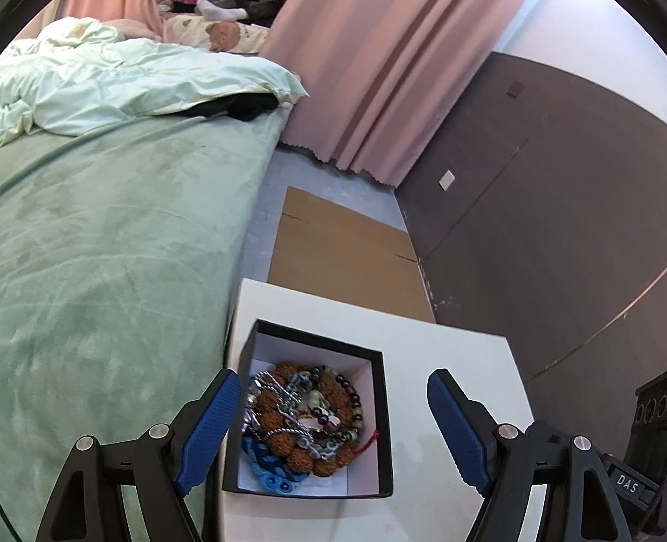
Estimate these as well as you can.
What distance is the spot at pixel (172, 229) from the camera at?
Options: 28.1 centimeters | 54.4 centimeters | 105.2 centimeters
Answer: 28.1 centimeters
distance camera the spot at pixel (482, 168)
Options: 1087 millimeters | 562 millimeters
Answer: 1087 millimeters
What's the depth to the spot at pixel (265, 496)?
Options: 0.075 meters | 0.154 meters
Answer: 0.154 meters
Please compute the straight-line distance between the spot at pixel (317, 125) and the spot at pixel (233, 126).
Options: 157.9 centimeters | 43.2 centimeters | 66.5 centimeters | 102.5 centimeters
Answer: 102.5 centimeters
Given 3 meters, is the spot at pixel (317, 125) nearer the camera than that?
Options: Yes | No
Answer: Yes
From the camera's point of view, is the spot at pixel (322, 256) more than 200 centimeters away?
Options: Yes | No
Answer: No
